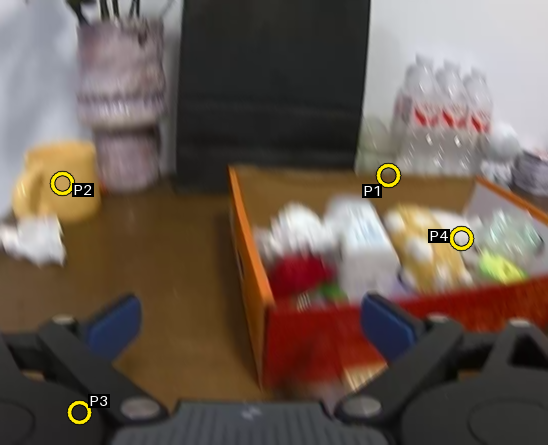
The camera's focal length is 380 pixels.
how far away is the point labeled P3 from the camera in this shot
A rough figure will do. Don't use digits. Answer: Five centimetres.
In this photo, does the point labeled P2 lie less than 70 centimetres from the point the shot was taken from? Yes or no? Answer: Yes.
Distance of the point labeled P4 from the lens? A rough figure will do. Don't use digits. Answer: Thirty-six centimetres.
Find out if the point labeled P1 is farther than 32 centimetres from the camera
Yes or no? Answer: Yes.
